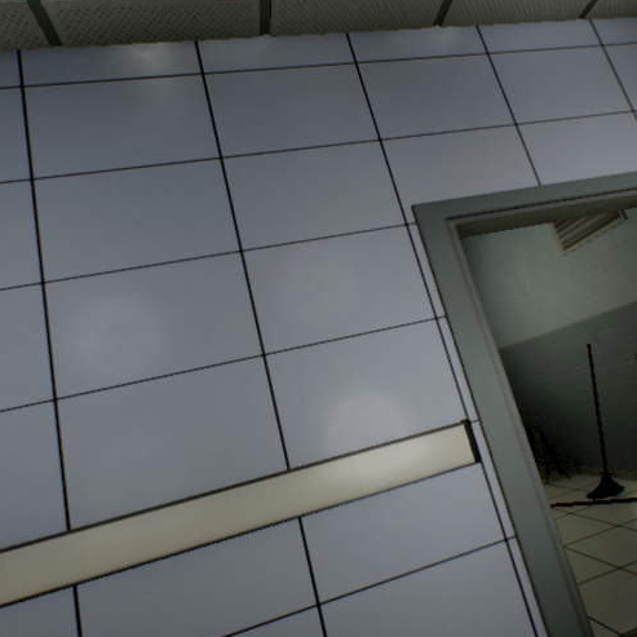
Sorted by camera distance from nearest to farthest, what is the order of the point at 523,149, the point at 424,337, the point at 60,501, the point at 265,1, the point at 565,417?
the point at 60,501 → the point at 424,337 → the point at 265,1 → the point at 523,149 → the point at 565,417

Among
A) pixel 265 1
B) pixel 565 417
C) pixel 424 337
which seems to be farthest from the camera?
pixel 565 417

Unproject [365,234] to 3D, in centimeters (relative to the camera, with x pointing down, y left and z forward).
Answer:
(-40, -23, 199)

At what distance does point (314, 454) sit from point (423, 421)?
0.49 metres

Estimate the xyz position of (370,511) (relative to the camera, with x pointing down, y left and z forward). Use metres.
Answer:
(0.78, -0.21, 1.66)

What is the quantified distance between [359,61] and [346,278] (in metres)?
1.27

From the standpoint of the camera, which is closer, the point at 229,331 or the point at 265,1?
the point at 229,331

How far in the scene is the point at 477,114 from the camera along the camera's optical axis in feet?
7.48

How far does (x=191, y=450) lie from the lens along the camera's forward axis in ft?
5.37

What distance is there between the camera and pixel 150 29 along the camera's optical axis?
204 centimetres

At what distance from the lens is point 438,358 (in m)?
1.87

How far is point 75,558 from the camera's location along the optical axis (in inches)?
56.8

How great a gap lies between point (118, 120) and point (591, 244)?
4.05 m

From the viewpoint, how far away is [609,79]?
249cm

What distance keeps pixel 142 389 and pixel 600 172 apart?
261 cm

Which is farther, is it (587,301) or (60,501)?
(587,301)

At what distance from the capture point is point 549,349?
4.71m

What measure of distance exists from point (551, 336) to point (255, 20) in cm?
427

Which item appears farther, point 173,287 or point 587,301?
point 587,301

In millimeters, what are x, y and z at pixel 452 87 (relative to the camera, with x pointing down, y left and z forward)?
(-1291, -753, 2308)

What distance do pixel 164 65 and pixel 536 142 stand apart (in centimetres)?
201

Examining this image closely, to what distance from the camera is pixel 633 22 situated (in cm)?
266

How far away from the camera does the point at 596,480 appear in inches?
166
